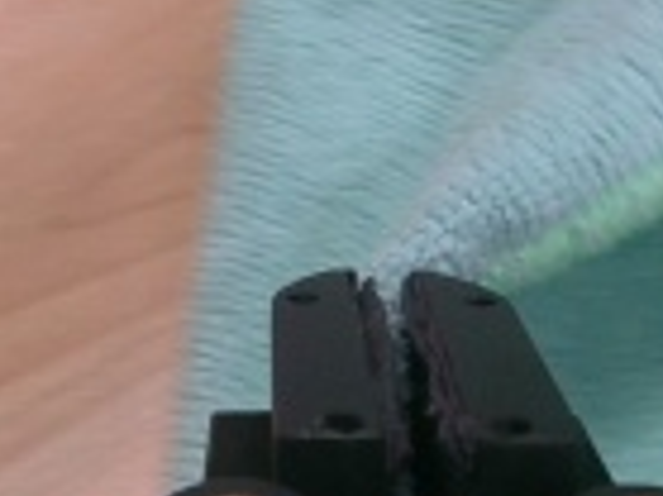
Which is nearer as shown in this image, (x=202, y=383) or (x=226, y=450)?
(x=226, y=450)

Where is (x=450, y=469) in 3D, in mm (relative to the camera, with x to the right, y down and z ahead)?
(9, 18, 82)

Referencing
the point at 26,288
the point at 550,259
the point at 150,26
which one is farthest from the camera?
the point at 150,26

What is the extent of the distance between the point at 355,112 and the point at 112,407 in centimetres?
6.1

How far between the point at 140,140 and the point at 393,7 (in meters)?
0.05

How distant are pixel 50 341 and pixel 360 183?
0.05 m

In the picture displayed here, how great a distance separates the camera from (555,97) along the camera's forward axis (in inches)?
5.52

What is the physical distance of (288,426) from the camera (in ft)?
0.27

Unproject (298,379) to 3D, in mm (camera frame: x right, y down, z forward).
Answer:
(-3, 12, 91)

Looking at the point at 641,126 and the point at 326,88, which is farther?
the point at 326,88

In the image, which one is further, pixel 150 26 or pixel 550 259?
pixel 150 26

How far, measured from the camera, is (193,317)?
0.15m

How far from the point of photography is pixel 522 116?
5.52 inches

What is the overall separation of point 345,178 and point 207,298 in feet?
0.10

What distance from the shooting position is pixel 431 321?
104mm

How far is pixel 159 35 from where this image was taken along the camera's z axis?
0.18 meters

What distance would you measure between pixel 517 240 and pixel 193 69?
74 mm

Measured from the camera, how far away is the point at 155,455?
14.3 centimetres

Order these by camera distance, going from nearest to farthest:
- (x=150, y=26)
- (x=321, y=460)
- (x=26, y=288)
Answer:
(x=321, y=460) < (x=26, y=288) < (x=150, y=26)

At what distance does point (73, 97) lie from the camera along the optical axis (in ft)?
0.58

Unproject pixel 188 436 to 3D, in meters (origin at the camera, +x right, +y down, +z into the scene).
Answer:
(-0.020, 0.026, 0.143)

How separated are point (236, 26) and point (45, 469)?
0.08 metres

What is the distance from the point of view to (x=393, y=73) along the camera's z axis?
17.3cm
